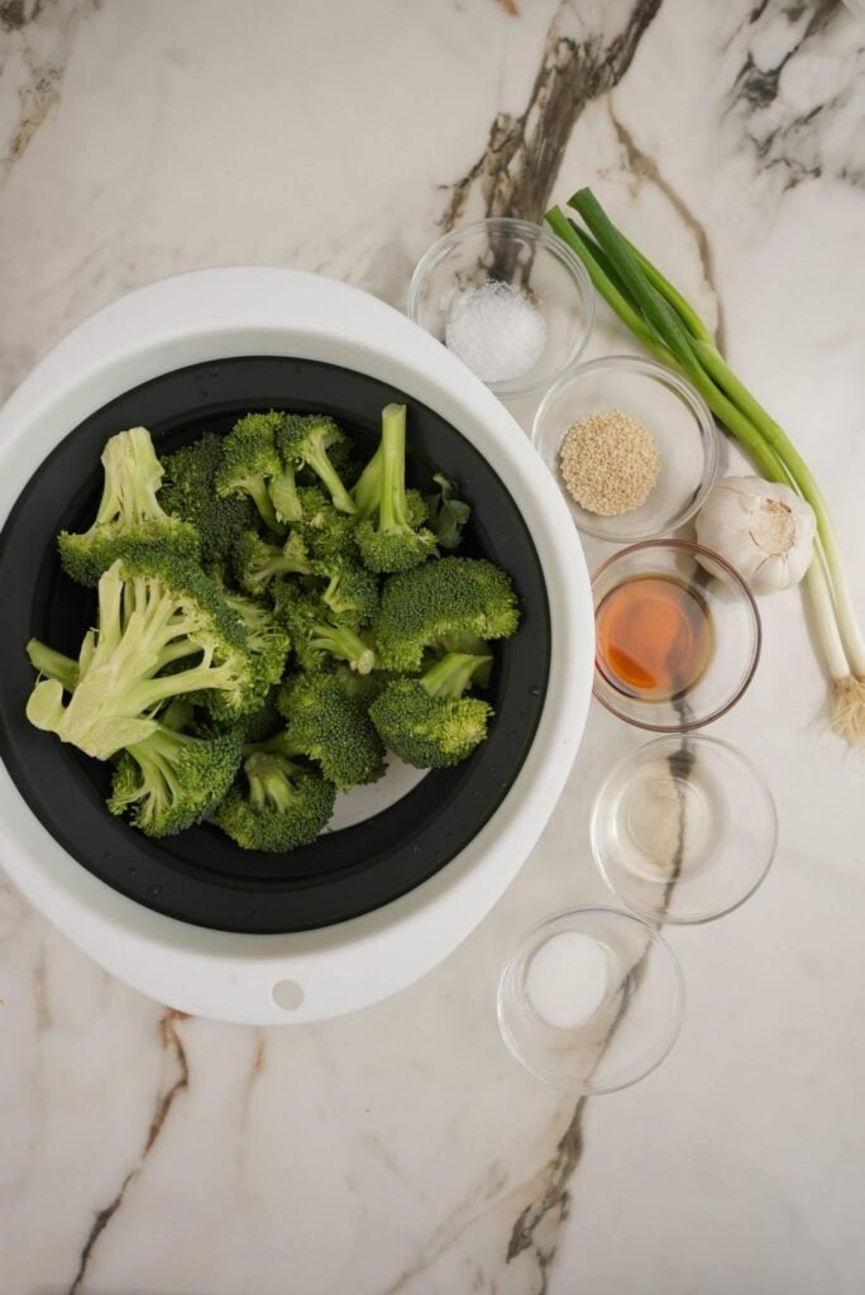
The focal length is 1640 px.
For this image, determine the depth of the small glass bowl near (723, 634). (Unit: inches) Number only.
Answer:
27.5
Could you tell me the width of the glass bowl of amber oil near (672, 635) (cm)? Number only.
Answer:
8.2
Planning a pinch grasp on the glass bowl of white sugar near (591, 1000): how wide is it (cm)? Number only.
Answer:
8.0
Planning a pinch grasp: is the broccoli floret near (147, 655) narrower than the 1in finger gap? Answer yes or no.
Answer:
No
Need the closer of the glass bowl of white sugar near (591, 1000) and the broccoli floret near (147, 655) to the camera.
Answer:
broccoli floret
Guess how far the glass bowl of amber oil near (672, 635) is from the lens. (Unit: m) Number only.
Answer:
0.707
